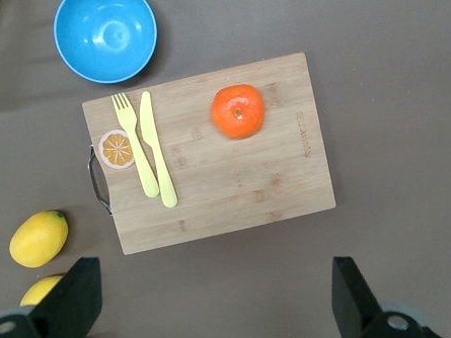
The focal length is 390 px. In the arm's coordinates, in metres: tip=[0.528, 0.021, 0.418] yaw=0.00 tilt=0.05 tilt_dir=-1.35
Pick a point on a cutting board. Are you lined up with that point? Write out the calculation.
Cutting board: at (265, 178)
Going straight down, the gripper lands at: (231, 126)
Offset right in the image ≈ 0.047 m
Offset up in the image ≈ -0.087 m
Image right, in the arm's axes = (cos(yaw), sin(yaw)) = (cos(0.00), sin(0.00)) = (1.000, 0.000)
Image up, in the arm's axes = (-sin(yaw), cos(yaw)) = (0.000, 1.000)
Move = offset right × image right + offset up × image up = 0.047 × (1.000, 0.000) + (-0.087) × (0.000, 1.000) = (0.047, -0.087) m
Target = tip + move = (0.528, 0.021) + (0.047, -0.087) = (0.575, -0.066) m
Length of the move = √(0.047² + (-0.087)²) = 0.099 m
Lined up (within 0.02 m)? 0.099 ≥ 0.02, so no
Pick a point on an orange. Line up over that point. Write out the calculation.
Orange: at (237, 105)
Going straight down, the gripper lands at: (231, 126)
Offset right in the image ≈ 0.009 m
Offset up in the image ≈ 0.028 m
Image right, in the arm's axes = (cos(yaw), sin(yaw)) = (cos(0.00), sin(0.00)) = (1.000, 0.000)
Image up, in the arm's axes = (-sin(yaw), cos(yaw)) = (0.000, 1.000)
Move = offset right × image right + offset up × image up = 0.009 × (1.000, 0.000) + 0.028 × (0.000, 1.000) = (0.009, 0.028) m
Target = tip + move = (0.528, 0.021) + (0.009, 0.028) = (0.537, 0.049) m
Length of the move = √(0.009² + 0.028²) = 0.029 m
Lined up before the move (within 0.02 m)? 0.029 ≥ 0.02, so no
